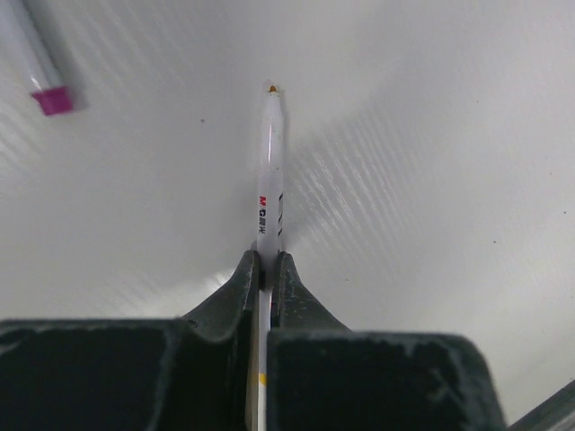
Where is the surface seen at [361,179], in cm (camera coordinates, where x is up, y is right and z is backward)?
(1.7, 3.3, -15.3)

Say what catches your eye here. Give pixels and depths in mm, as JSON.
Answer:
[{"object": "bare white pen", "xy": [270, 171], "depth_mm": 135}]

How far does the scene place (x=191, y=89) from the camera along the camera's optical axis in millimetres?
124

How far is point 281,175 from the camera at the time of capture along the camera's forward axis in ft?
0.450

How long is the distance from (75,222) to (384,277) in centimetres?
13.7

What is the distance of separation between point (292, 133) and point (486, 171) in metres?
0.100

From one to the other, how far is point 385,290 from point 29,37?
0.564 feet

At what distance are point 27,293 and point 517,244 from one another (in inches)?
9.17

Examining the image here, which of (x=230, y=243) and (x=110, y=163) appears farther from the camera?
(x=230, y=243)

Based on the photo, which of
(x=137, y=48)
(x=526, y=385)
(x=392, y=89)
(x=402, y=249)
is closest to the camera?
(x=137, y=48)

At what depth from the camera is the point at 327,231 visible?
0.515 ft

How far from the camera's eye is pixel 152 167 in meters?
0.129

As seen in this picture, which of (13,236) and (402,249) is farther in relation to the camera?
(402,249)

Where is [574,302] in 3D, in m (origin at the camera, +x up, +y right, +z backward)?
(-0.054, 0.183, -0.221)

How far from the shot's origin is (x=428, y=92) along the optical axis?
0.480ft

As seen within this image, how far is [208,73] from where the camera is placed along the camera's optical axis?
0.123 metres

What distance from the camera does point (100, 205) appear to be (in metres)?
0.129

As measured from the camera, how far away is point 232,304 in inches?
3.51
